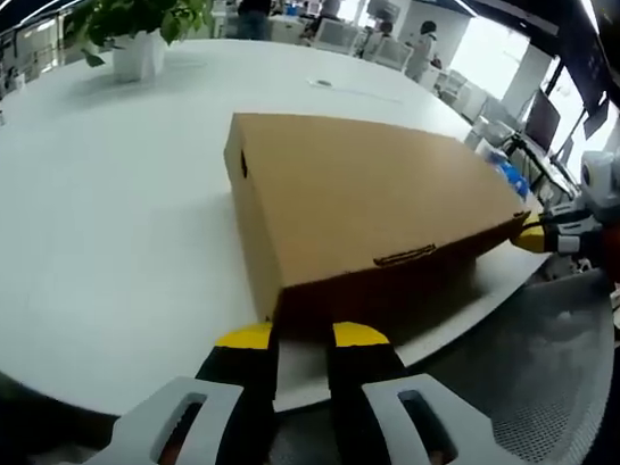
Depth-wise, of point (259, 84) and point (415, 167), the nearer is point (415, 167).
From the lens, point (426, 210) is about 13.4 cm away.
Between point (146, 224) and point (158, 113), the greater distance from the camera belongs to point (158, 113).
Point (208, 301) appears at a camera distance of 16.9 cm.
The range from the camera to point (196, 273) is 18.0 cm.
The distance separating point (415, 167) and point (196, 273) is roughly 19.4 cm.
